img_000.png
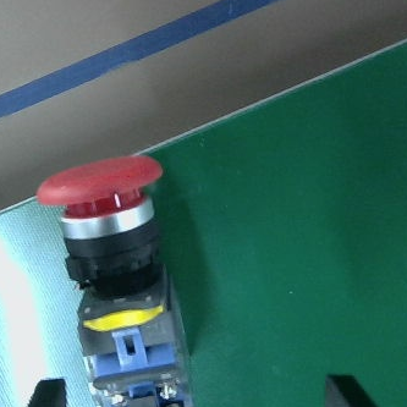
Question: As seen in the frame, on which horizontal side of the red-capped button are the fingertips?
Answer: right

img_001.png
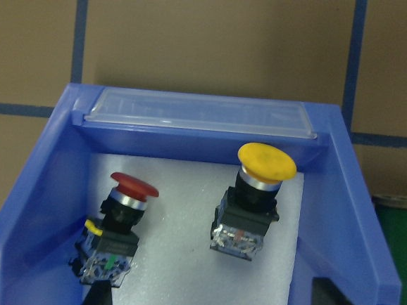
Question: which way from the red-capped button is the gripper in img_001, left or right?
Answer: right

